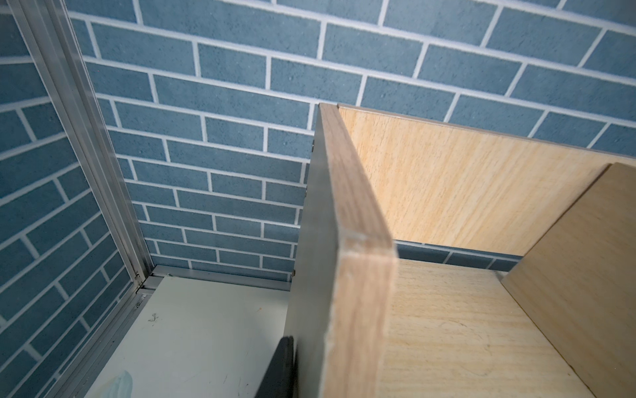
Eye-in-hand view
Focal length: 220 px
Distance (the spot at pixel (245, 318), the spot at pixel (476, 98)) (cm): 48.5
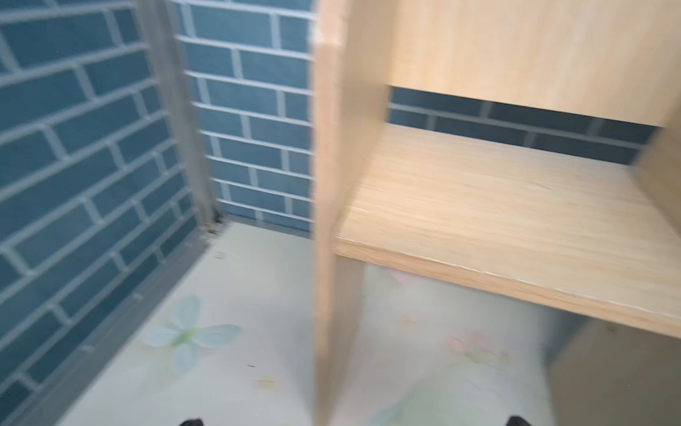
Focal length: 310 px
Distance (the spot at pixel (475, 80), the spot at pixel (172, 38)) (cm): 43.4
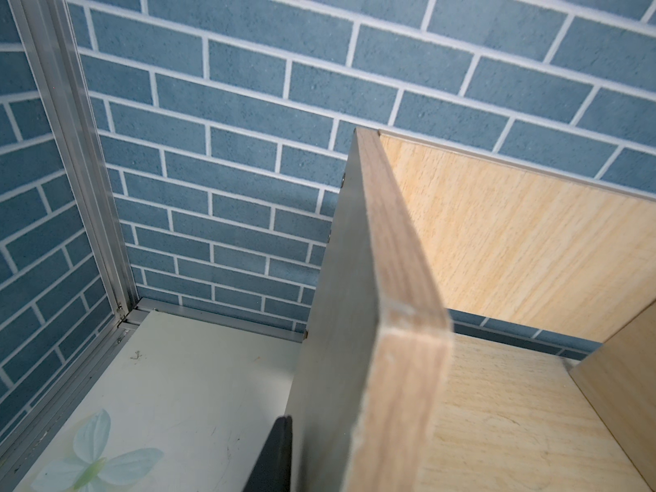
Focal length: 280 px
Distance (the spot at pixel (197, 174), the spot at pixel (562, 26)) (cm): 42.5
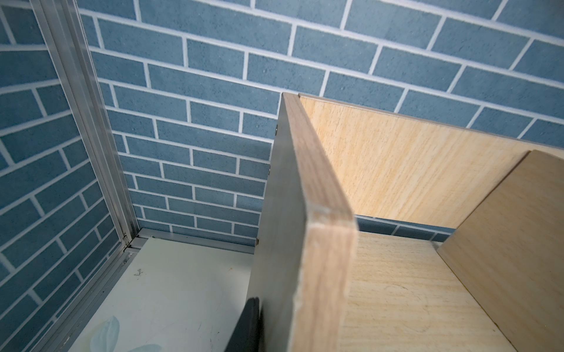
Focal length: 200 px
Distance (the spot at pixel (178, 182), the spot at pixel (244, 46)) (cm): 28.6
